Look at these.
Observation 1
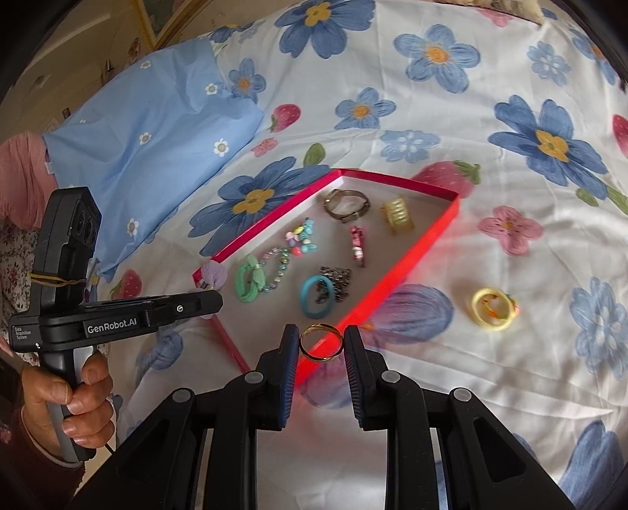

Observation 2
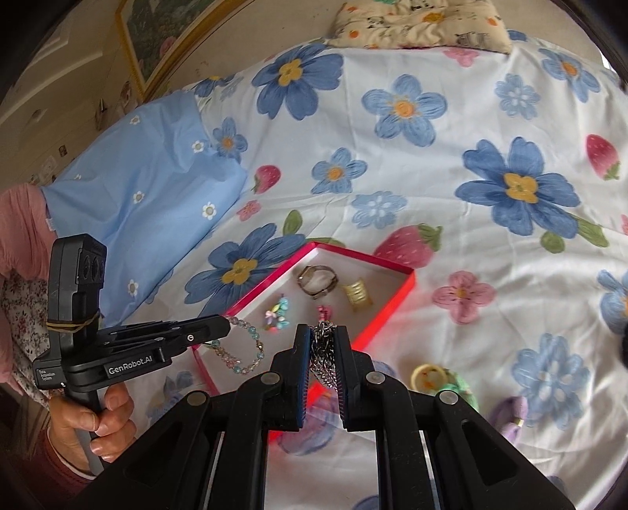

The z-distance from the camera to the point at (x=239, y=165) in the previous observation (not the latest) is 54.9cm.
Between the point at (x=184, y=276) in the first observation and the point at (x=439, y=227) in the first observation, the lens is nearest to the point at (x=439, y=227) in the first observation.
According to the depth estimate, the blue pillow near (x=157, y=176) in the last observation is 64.9cm from the camera.
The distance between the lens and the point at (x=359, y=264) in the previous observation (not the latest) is 24.4cm.
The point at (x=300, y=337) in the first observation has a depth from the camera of 12.1cm.
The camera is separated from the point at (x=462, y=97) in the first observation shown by 33.0cm.
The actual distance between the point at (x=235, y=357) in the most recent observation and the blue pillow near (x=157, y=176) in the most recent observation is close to 70.4cm.
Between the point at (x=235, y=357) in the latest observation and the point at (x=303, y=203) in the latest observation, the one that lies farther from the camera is the point at (x=303, y=203) in the latest observation.
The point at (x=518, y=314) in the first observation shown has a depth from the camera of 14.5cm.
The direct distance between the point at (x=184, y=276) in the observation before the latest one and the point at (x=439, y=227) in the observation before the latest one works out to 35.2cm.
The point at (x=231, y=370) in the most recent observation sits 29.8cm from the camera.
